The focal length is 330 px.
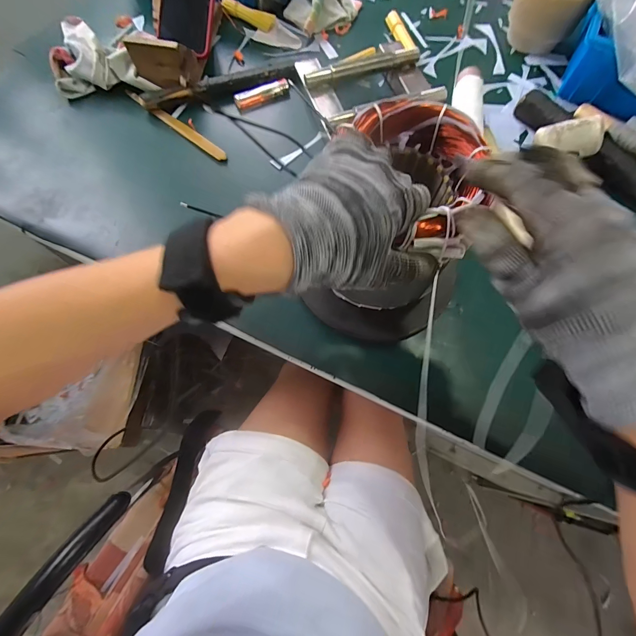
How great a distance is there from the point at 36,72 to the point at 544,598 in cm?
155.3

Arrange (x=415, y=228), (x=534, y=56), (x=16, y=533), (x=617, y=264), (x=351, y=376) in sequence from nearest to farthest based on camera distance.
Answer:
(x=617, y=264) → (x=415, y=228) → (x=351, y=376) → (x=534, y=56) → (x=16, y=533)

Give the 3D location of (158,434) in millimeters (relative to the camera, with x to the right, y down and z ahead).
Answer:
(-491, 358, 1020)

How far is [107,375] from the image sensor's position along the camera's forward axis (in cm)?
75.5

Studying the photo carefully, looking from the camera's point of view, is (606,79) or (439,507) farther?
(439,507)

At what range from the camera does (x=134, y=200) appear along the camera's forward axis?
1.649 ft

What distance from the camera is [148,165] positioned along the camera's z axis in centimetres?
51.5

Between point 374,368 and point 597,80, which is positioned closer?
point 374,368

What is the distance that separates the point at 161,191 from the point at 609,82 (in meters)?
0.673

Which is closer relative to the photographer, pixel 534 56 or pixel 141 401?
pixel 534 56

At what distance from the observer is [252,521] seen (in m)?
0.428

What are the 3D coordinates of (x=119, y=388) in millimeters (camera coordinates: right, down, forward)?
(-430, 153, 721)

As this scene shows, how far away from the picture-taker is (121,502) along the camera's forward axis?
1.473 ft

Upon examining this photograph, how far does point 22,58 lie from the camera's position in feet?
1.774

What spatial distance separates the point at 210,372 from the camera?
1.080 m

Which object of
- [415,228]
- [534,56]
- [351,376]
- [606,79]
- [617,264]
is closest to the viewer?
[617,264]

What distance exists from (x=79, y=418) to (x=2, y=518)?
0.508 meters

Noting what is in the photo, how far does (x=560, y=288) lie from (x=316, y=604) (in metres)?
0.377

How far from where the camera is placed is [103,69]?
19.82 inches

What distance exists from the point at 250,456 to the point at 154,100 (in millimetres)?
545

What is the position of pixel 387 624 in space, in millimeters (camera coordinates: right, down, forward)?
(79, 351, 380)

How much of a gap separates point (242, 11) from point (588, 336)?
71.5 centimetres

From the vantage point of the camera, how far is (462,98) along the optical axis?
450 millimetres
